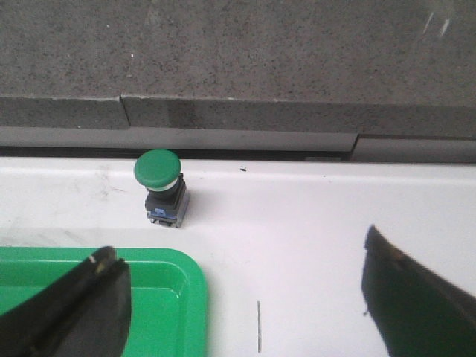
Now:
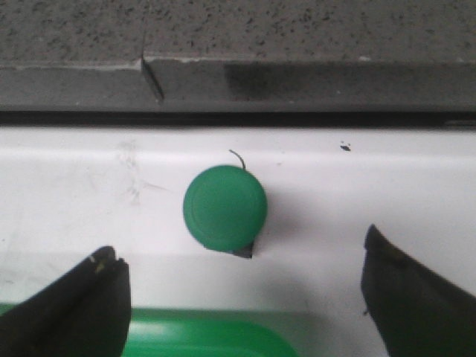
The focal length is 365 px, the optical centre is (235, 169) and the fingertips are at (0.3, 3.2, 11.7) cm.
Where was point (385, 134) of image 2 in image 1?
[268, 163]
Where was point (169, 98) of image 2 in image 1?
[133, 124]
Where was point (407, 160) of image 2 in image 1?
[281, 176]
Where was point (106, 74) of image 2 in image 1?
[100, 102]
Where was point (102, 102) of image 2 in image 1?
[94, 125]
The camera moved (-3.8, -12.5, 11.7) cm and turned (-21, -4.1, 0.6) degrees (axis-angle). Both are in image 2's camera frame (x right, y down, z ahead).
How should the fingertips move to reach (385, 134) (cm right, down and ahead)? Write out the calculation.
Match in image 1: (268, 163)
Lens distortion: small
With the camera's turn undone = (268, 163) rotated by (21, 4.1, -0.6) degrees = (298, 21)
Parallax in y = 21 - 134 = -113 px
Pixels from centre = 21 - 169 = -148 px
Depth = (focal length · move down - pixels from centre · move ahead) / parallax = (365 · (-12.5) - (-148) · 11.7) / (-113) = (-4562.5 - (-1731.6)) / (-113) = -2830.9 / (-113) = 25.1 cm
Right of the camera = (x - centre x) · depth / focal length = (385 - 235) · 25.1 / 365 = 10.3 cm
Down from the camera = (y - centre y) · depth / focal length = (134 - 169) · 25.1 / 365 = -2.4 cm
From the fingertips = (right, down, depth) - fingertips = (10.3, -2.4, 25.1) - (0.3, 3.2, 11.7) = (10.0, -5.6, 13.4) cm
Between the fingers? no
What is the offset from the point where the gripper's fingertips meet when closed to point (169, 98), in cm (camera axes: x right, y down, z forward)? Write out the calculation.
Match in image 1: (133, 124)
Lens distortion: small
With the camera's turn undone = (133, 124) rotated by (21, 4.1, -0.6) degrees = (149, -22)
Parallax in y = -22 - 98 = -120 px
Pixels from centre = -22 - 169 = -191 px
Depth = (focal length · move down - pixels from centre · move ahead) / parallax = (365 · (-12.5) - (-191) · 11.7) / (-120) = (-4562.5 - (-2234.7)) / (-120) = -2327.8 / (-120) = 19.4 cm
Right of the camera = (x - centre x) · depth / focal length = (169 - 235) · 19.4 / 365 = -3.5 cm
Down from the camera = (y - centre y) · depth / focal length = (98 - 169) · 19.4 / 365 = -3.8 cm
From the fingertips = (right, down, depth) - fingertips = (-3.5, -3.8, 19.4) - (0.3, 3.2, 11.7) = (-3.8, -7.0, 7.7) cm
Between the fingers? no
